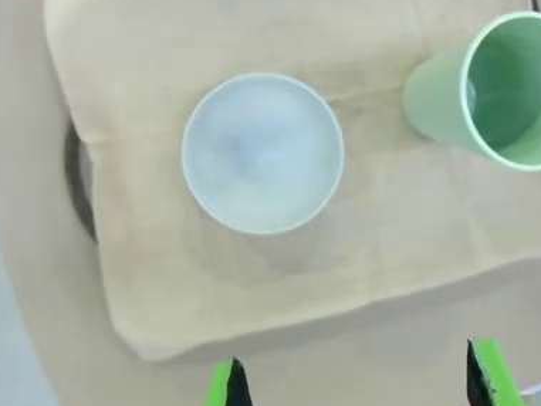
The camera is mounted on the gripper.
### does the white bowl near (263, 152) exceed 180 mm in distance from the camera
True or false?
True

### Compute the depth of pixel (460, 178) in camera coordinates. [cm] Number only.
43.7

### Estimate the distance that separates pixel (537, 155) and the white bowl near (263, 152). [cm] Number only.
20.4

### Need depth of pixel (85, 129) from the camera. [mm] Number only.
400

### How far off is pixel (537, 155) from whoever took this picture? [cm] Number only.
28.3

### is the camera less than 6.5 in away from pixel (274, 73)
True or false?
False

